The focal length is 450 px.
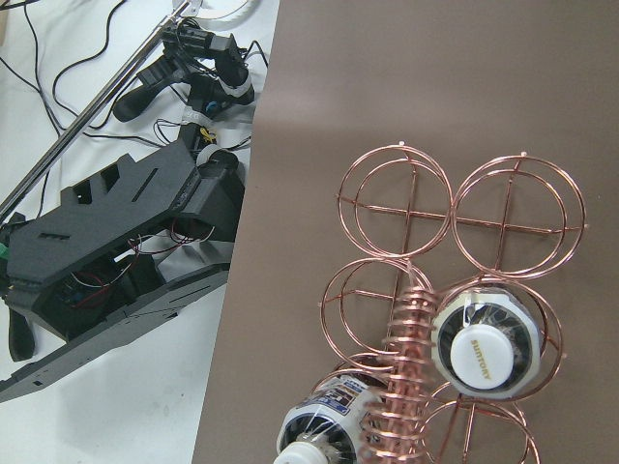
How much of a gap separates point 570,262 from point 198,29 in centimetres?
46.9

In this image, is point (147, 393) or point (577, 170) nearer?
point (577, 170)

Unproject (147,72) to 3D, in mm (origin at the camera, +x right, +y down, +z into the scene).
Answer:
(-205, -206, 569)

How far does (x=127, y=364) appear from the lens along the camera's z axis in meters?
0.651

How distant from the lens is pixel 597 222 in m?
0.399

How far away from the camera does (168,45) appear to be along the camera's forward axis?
0.531 m

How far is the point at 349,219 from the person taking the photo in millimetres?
468

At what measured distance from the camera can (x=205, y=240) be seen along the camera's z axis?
24.23 inches

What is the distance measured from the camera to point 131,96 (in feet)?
2.147

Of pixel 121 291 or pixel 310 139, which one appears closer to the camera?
pixel 310 139

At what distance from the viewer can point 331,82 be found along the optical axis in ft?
1.576

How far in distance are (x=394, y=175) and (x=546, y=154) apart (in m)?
0.140

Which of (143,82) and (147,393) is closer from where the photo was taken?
(143,82)

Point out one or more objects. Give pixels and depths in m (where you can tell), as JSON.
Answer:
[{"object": "bottle cap", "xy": [481, 351]}, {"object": "basket", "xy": [397, 203], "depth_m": 0.454}]

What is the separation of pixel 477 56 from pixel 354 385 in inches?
12.95

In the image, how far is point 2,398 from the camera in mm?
593

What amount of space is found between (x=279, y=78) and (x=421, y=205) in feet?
0.691

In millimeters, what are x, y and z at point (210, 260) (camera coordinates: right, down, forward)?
(-138, 36, 626)
